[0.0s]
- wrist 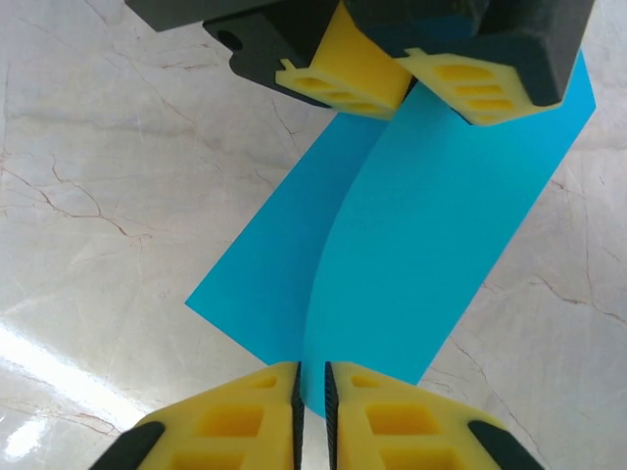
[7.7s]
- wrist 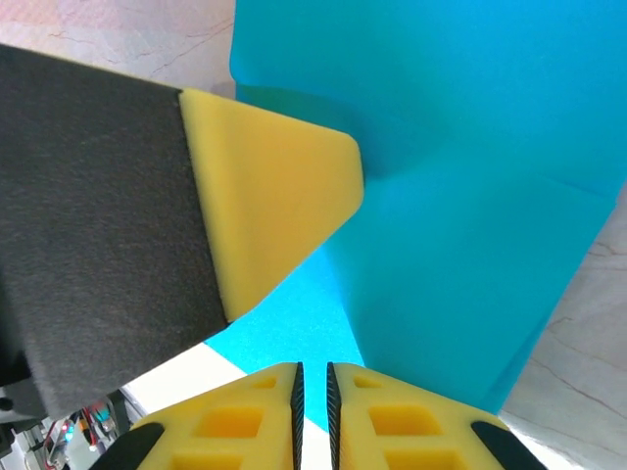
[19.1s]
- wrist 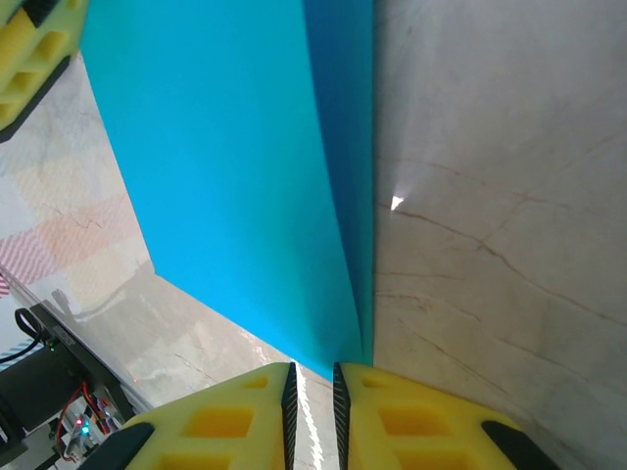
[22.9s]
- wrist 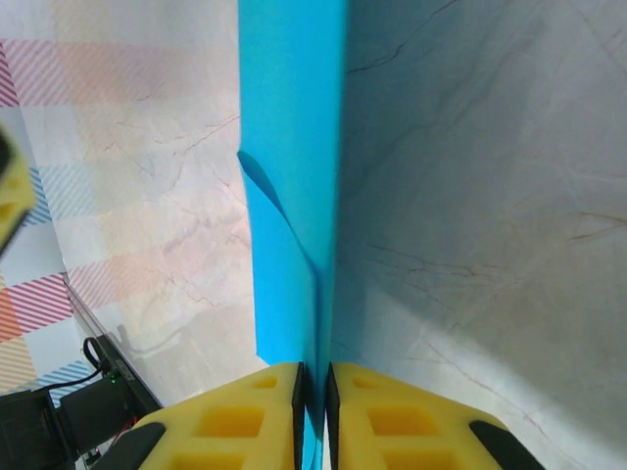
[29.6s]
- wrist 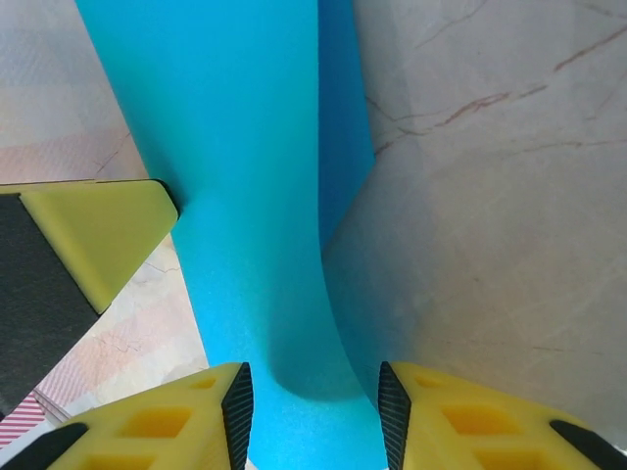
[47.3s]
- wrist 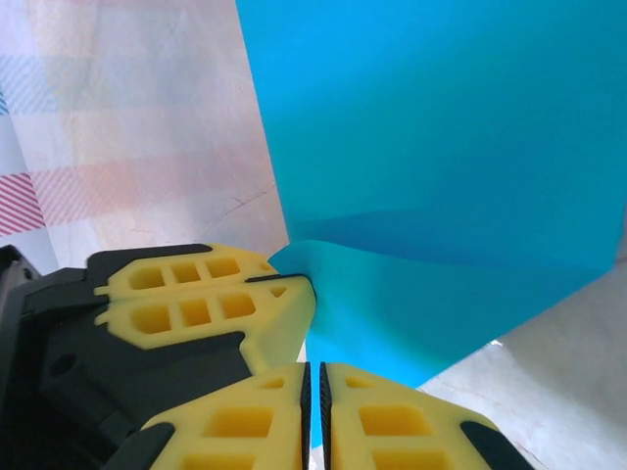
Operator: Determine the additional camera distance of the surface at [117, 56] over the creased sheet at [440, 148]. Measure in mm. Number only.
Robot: 124
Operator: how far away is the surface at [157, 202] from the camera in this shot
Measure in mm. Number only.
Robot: 224
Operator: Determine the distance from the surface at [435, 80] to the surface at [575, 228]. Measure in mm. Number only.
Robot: 42
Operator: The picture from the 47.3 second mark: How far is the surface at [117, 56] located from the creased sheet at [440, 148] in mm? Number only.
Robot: 201
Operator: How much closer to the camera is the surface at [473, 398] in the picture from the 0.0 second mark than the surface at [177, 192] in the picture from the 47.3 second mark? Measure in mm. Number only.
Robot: 36
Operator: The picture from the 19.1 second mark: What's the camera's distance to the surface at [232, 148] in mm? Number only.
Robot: 77
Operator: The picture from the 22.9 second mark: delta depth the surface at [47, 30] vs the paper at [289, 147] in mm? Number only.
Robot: 188
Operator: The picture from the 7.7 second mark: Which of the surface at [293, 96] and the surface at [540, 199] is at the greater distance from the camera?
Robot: surface at [293, 96]
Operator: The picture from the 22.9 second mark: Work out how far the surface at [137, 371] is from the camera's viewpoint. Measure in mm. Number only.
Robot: 400
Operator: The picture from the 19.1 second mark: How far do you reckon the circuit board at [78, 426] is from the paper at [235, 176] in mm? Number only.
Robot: 453
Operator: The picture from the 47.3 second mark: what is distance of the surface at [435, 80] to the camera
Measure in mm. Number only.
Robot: 84
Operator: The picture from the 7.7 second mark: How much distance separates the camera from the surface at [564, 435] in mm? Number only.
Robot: 80
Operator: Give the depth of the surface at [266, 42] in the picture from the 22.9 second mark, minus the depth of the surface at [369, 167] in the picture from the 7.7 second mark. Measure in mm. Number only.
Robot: 30
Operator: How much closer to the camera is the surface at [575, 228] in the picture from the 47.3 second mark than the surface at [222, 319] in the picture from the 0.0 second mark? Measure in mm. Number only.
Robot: 75
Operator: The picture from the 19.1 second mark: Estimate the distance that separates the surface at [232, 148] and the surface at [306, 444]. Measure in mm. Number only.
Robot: 102
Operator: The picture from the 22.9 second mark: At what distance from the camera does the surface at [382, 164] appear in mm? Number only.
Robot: 102
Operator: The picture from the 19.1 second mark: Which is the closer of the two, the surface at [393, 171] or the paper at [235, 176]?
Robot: surface at [393, 171]
